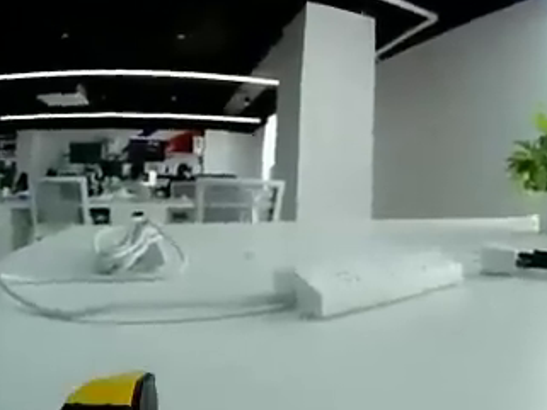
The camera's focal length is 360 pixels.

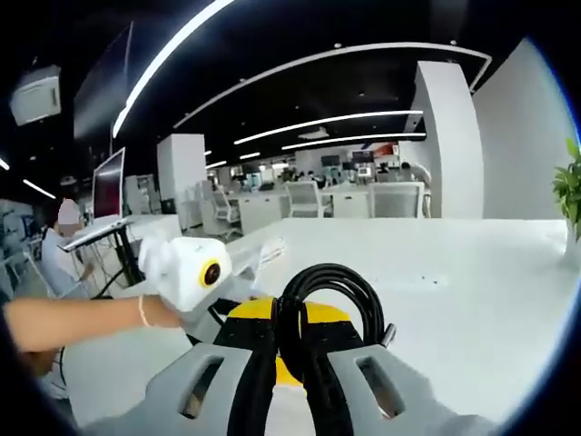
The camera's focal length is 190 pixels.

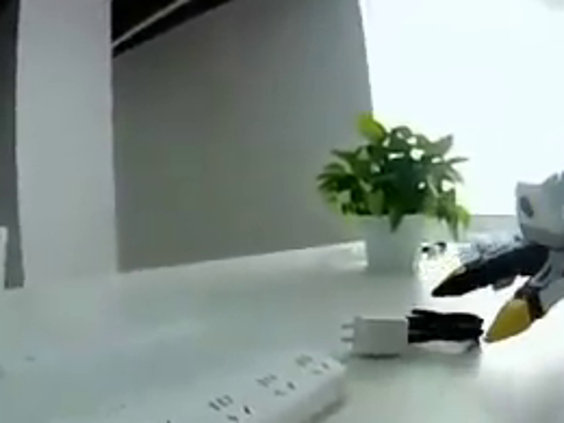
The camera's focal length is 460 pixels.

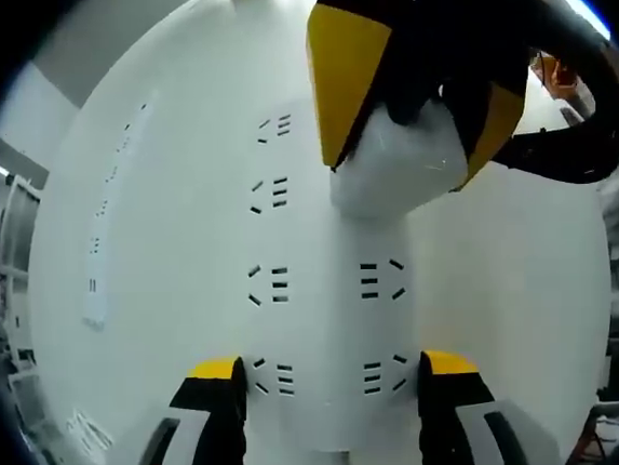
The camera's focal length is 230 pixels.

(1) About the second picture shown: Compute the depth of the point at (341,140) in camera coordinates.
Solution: 15.7 ft or so.
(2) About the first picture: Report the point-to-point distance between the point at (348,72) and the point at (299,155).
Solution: Straight line: 3.0 ft.
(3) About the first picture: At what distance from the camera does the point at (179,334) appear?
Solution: Depth: 0.8 ft.
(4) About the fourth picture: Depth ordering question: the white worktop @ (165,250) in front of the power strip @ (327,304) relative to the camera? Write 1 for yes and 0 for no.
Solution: 0
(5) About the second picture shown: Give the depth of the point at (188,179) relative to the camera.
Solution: Looks like 12.9 ft.
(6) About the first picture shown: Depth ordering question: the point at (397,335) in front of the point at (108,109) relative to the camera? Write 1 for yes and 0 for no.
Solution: 1
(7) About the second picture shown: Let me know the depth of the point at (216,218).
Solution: Depth: 11.3 ft.
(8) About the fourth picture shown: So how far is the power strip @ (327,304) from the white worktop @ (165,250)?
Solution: Somewhere around 0.4 ft.
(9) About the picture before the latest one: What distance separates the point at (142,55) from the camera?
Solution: 11.6 ft, roughly.
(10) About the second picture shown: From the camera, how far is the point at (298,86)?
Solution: Depth: 9.7 ft.
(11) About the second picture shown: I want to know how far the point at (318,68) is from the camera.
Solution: That's 7.7 ft.
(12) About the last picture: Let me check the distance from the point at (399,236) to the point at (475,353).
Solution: approx 0.3 ft
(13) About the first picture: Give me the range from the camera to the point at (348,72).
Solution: Its depth is about 10.1 ft.
